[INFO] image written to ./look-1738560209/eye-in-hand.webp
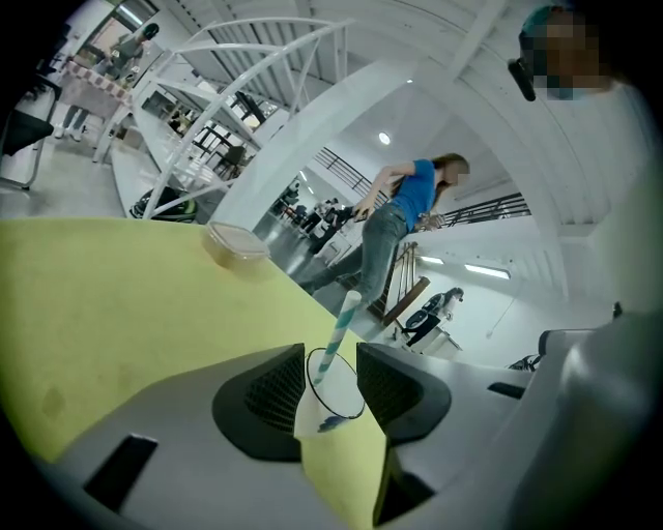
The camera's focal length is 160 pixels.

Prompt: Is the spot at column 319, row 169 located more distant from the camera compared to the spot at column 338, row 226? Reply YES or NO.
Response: YES.

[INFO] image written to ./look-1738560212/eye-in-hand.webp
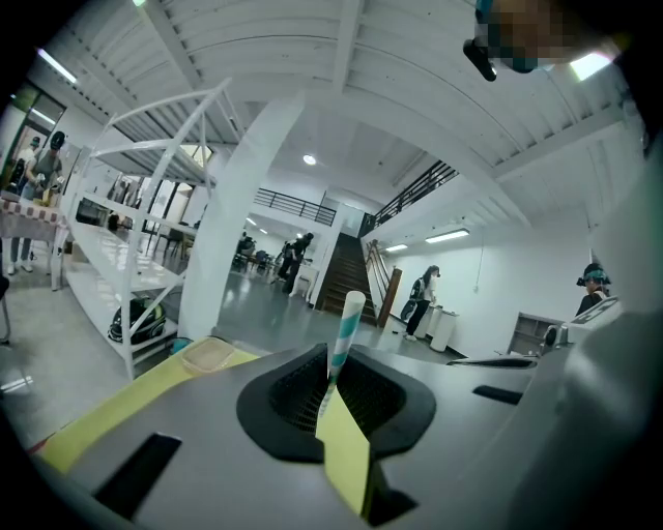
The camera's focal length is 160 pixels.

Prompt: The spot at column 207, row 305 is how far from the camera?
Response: It's 100 cm away.

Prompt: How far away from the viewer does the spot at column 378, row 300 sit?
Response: Somewhere near 378 cm.

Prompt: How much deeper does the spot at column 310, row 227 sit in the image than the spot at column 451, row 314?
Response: I'd say 435 cm.

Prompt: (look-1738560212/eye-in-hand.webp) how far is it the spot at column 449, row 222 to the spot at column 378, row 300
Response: Somewhere around 245 cm.

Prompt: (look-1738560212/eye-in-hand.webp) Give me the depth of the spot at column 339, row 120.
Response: That's 378 cm.

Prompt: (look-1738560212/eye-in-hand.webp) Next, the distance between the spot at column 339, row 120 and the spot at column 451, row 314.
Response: Roughly 584 cm in a straight line.

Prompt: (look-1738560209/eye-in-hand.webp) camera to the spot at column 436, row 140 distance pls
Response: 371 cm from the camera.

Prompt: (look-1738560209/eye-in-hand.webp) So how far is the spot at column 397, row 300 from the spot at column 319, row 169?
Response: Somewhere around 605 cm.

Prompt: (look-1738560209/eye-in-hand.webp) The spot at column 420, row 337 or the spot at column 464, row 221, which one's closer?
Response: Should be the spot at column 420, row 337.

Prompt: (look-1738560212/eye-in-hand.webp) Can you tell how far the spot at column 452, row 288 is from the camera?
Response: It's roughly 286 cm from the lens.

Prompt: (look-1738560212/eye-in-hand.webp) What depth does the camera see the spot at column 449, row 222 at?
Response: Somewhere near 281 cm.

